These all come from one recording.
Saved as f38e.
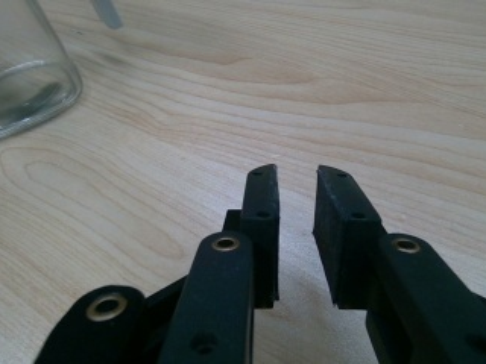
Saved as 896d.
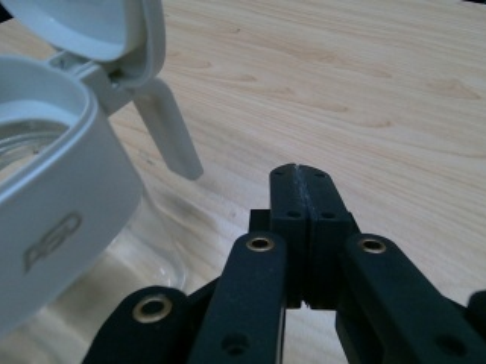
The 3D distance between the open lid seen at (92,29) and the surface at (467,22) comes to fourteen inches.
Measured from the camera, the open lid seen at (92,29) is five inches away.
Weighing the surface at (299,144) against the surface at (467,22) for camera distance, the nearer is the surface at (299,144).
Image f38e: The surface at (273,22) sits ten inches from the camera.
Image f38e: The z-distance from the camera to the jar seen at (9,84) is nine inches.
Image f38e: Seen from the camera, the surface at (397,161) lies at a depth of six inches.
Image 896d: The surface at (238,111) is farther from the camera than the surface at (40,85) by five inches.
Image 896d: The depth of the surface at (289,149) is nine inches.
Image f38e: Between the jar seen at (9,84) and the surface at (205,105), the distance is five inches.
